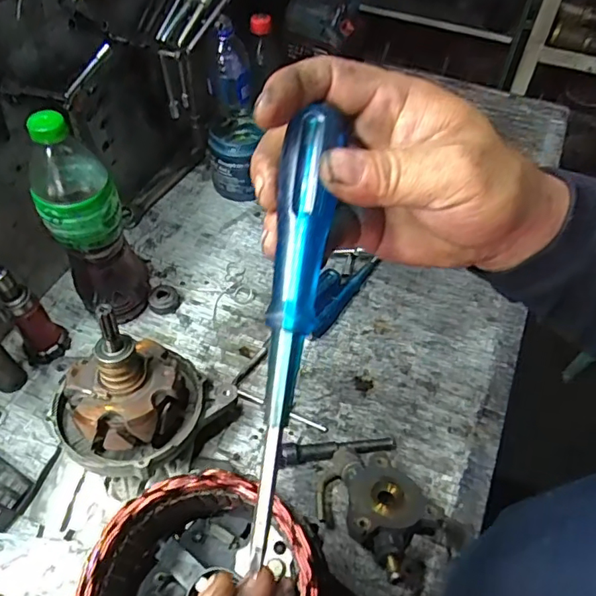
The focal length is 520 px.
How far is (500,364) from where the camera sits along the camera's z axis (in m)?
0.631

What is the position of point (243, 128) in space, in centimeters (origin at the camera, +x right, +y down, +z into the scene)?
(-8.2, -25.4, 77.7)

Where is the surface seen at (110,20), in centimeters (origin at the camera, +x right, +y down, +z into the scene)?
(-21.2, -31.4, 58.6)

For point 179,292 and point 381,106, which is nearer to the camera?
point 381,106

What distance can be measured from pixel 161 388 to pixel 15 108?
31.8cm

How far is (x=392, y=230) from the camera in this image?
0.273 m

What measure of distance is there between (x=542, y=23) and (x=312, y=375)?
121.1 cm

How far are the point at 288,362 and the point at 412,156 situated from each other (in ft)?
0.338

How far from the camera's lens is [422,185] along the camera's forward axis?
0.223m

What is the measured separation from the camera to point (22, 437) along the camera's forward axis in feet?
1.839

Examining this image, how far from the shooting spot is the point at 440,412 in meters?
0.591

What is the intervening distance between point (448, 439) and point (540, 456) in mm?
949

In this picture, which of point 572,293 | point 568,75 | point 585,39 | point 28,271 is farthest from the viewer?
point 568,75

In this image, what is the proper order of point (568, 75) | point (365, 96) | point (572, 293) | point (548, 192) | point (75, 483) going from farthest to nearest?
1. point (568, 75)
2. point (75, 483)
3. point (572, 293)
4. point (548, 192)
5. point (365, 96)

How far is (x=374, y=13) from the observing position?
163.0 centimetres

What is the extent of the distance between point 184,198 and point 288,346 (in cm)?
62.1

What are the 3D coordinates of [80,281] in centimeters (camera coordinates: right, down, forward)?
(-25.0, -1.9, 59.7)

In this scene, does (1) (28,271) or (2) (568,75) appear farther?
(2) (568,75)

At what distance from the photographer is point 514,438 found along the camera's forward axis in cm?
137.0

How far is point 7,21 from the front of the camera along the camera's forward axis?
48.2 centimetres

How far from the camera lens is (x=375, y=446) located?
559 millimetres

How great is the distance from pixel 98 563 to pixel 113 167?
1.915 ft

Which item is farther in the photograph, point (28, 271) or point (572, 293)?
point (28, 271)
